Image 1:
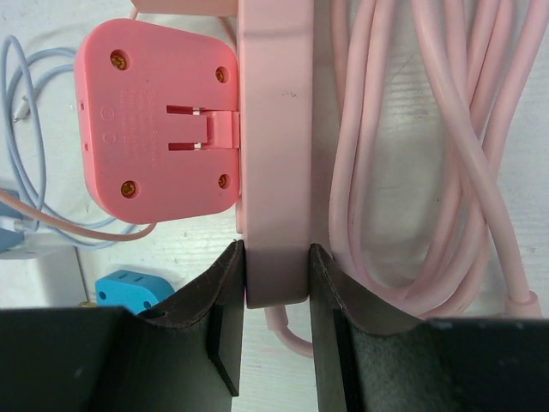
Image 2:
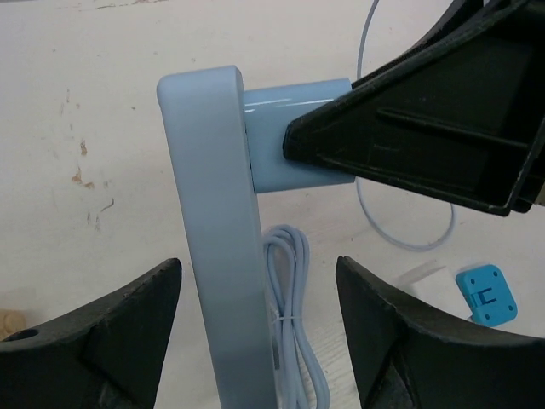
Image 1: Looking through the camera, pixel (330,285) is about 9.5 cm away.
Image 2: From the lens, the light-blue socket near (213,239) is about 12.8 cm away.
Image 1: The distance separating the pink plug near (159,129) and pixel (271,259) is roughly 6.5 cm.
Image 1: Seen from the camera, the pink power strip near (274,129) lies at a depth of 12.8 cm.
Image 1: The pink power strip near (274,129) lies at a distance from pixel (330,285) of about 6.4 cm.
